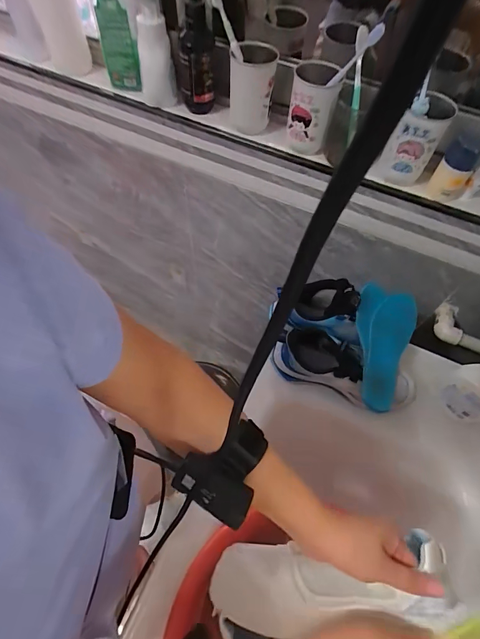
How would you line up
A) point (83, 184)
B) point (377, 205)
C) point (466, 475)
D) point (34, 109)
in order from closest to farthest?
point (466, 475)
point (377, 205)
point (34, 109)
point (83, 184)

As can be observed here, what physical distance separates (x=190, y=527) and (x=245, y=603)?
0.142m

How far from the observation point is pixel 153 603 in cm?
47.1

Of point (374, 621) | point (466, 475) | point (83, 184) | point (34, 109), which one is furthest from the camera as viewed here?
point (83, 184)

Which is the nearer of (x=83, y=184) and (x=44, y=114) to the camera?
(x=44, y=114)

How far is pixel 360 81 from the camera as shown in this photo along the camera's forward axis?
1.848ft

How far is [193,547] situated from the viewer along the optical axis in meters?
0.492

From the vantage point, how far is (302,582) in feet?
1.194

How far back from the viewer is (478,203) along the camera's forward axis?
24.45 inches

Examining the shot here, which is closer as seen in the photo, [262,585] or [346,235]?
[262,585]

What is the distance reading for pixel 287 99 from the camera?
70.3 cm

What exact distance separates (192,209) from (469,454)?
29.42 inches

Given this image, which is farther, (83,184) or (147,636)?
(83,184)

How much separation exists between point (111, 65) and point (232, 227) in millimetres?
398

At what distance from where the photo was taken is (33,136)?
931 mm

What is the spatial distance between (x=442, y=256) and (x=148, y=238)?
32.14 inches

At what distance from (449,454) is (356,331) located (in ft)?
0.800

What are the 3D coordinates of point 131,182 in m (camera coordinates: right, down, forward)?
(-0.283, -0.359, 0.931)

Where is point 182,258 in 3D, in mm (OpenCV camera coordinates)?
(-178, -189, 1098)

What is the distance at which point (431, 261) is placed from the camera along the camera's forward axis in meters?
0.692

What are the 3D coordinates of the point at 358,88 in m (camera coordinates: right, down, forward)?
(0.185, -0.360, 0.555)

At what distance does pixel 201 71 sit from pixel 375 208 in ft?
1.309

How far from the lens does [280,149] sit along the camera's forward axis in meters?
0.644
